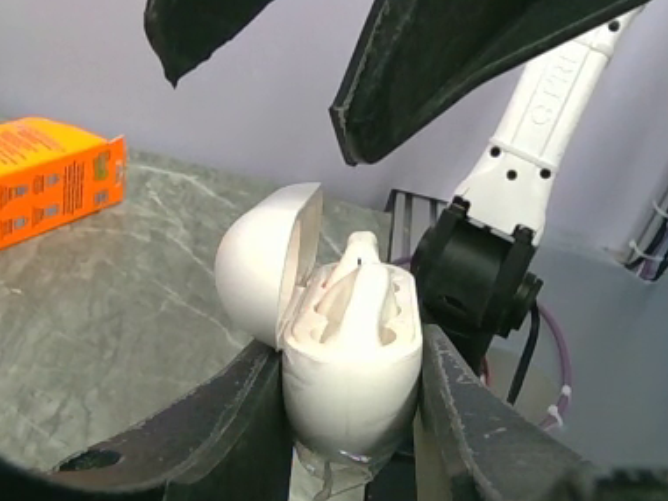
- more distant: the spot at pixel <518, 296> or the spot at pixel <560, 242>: the spot at pixel <560, 242>
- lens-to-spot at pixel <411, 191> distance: 80 centimetres
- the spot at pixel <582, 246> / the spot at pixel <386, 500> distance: 46 centimetres
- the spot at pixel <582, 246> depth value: 79 centimetres
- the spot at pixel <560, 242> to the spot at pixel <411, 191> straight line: 18 centimetres
